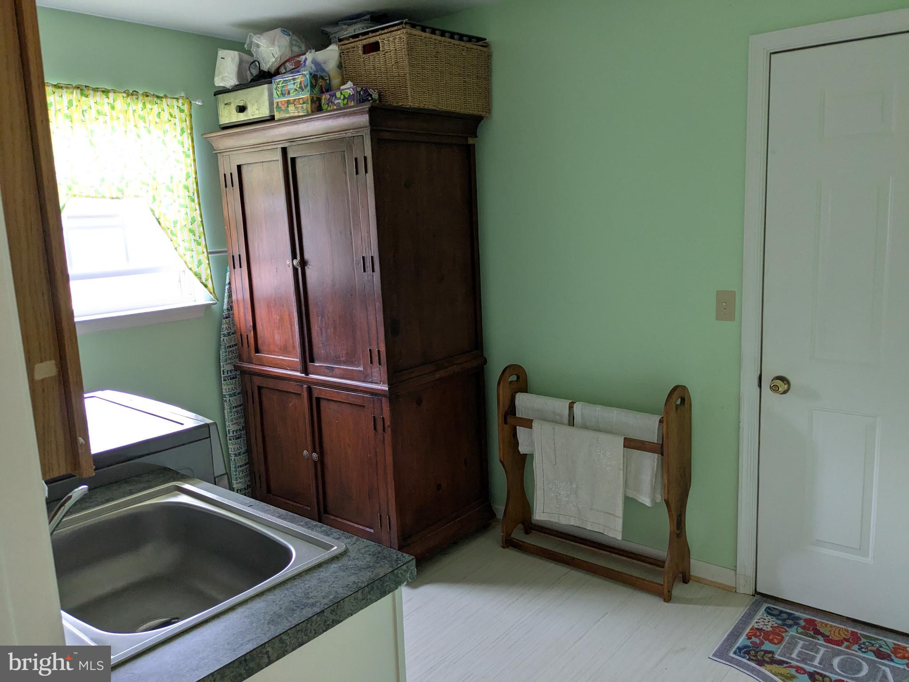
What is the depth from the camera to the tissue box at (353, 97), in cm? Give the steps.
Opposite edges: (320, 101), (377, 91)
True size across the line of sight ≈ 23.6 cm
Size in pixels = √((377 - 320)² + (101 - 91)²) = 58 px
Focal length ≈ 710 px
Distance from the camera = focal length · true size / size in pixels = 710 · 23.6 / 58 = 288.9 cm
